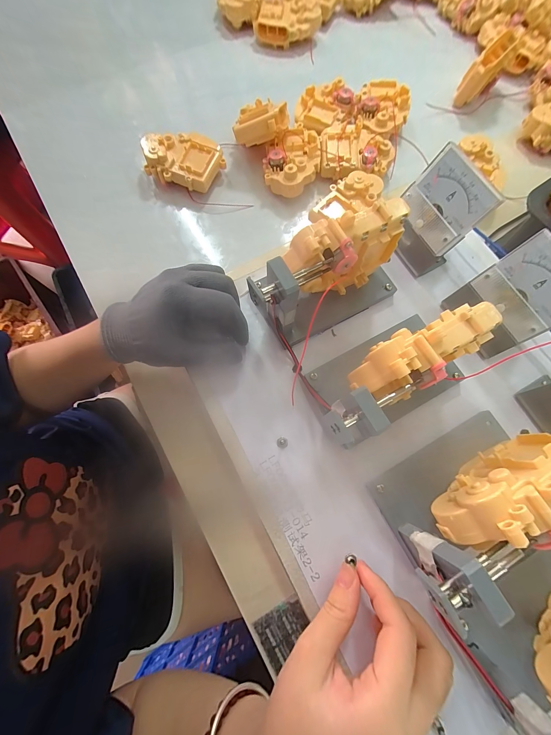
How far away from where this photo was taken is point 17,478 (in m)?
0.222

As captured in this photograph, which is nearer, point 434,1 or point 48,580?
point 48,580

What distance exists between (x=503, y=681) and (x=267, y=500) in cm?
18.2

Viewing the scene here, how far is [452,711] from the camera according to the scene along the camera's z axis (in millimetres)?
189

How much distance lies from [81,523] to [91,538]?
0.066ft

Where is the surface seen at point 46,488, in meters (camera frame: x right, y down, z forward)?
(-0.195, 0.103, 0.241)

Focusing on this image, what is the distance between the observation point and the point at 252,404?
0.790 ft

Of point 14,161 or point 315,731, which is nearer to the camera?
point 315,731

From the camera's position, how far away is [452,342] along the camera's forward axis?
0.175 m

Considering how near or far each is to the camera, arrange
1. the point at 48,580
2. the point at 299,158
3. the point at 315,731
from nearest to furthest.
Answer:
the point at 315,731
the point at 48,580
the point at 299,158

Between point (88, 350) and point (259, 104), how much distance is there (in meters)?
0.363

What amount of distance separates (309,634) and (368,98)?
58.6 centimetres

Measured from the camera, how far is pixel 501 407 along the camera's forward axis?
0.245m

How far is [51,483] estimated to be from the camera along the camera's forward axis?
246mm

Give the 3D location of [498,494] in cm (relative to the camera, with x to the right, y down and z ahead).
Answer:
(12.0, 6.8, 15.2)

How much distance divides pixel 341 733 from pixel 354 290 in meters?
0.281

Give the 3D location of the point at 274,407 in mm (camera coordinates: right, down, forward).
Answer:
(-1, 34, 241)

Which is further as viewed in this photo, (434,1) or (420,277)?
(434,1)

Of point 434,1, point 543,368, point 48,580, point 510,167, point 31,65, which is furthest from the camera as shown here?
point 434,1

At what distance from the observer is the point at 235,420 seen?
0.236 meters

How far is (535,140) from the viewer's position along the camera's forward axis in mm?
398

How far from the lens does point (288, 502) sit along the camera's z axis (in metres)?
0.220
